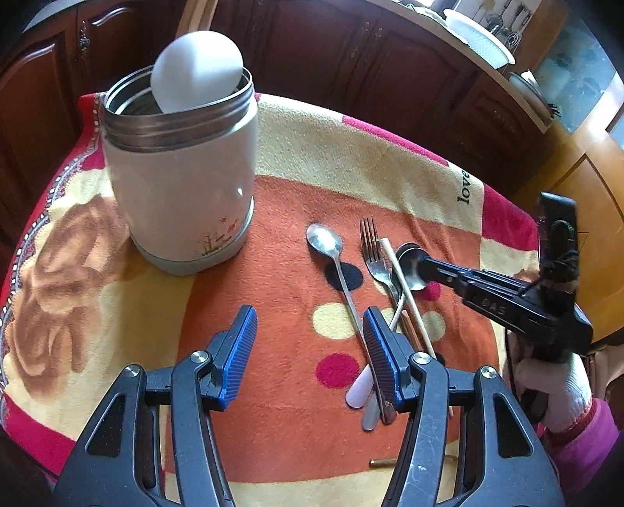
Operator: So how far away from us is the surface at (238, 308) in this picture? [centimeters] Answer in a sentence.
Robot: The camera sees the surface at (238, 308) at a depth of 17.0 cm.
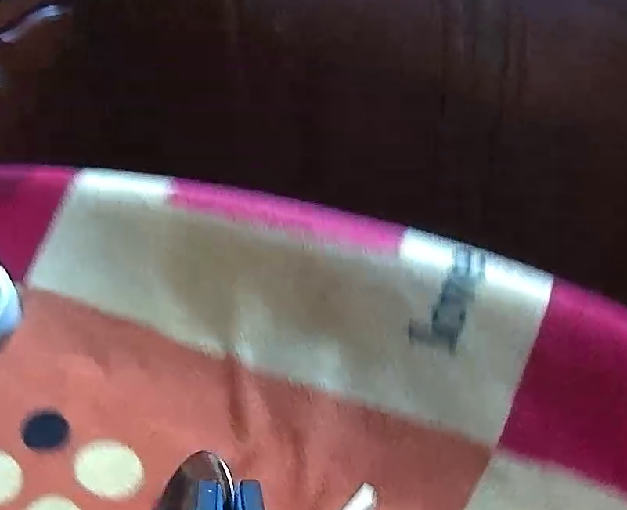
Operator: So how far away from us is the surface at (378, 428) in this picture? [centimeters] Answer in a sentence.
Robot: The camera sees the surface at (378, 428) at a depth of 22.4 cm.
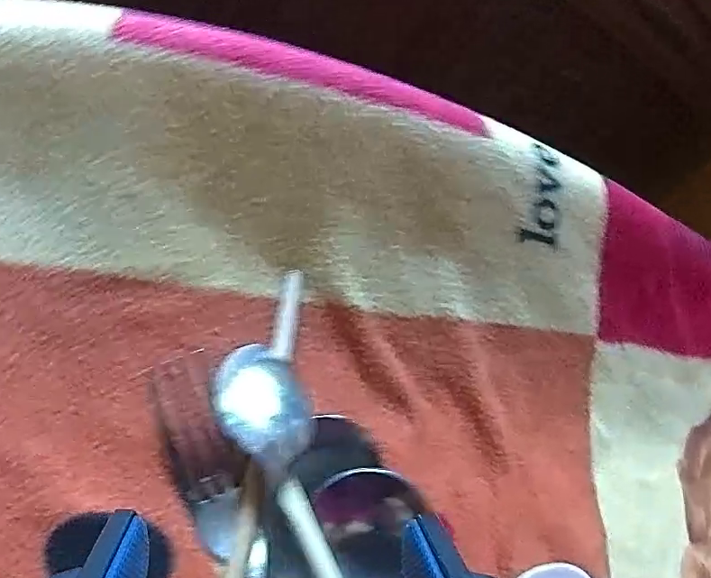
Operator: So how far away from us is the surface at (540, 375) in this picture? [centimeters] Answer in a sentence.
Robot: The camera sees the surface at (540, 375) at a depth of 24.5 cm.
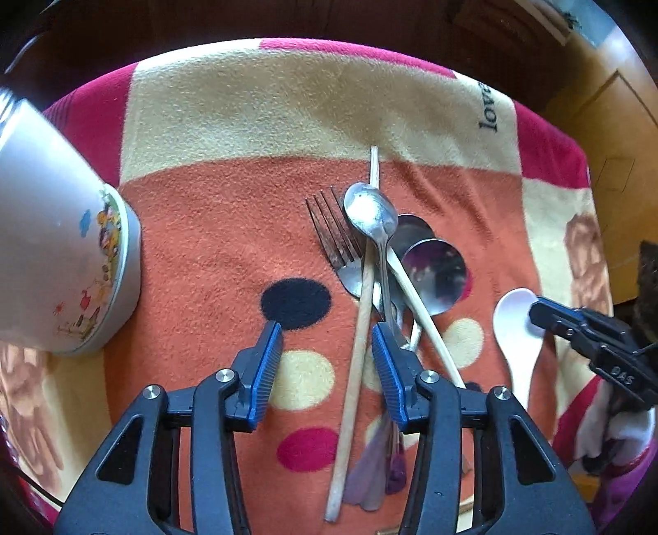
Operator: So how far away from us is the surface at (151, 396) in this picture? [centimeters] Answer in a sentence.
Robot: The camera sees the surface at (151, 396) at a depth of 6.1 cm.
